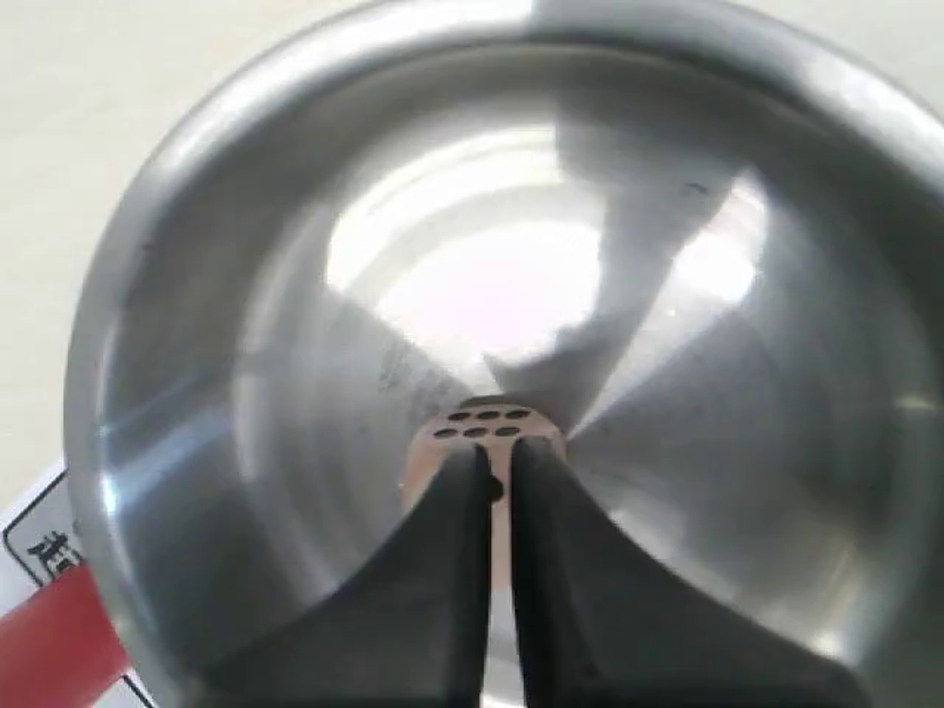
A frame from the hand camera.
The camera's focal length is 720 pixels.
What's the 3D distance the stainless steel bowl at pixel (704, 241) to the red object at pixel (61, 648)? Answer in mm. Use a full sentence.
The actual distance between the stainless steel bowl at pixel (704, 241) and the red object at pixel (61, 648) is close to 182 mm.
